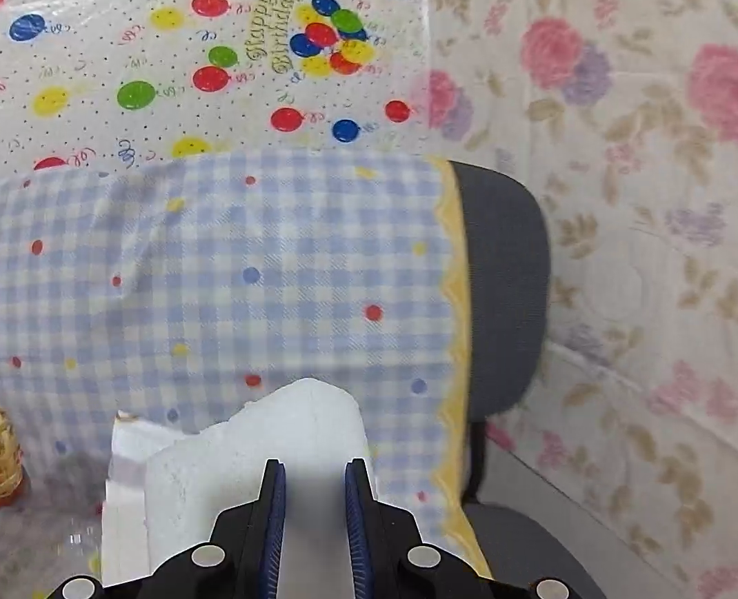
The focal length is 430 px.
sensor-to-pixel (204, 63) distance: 0.504 m
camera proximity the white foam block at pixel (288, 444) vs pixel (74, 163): the white foam block at pixel (288, 444)
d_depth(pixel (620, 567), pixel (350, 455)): 0.270 m
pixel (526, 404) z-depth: 0.563 m
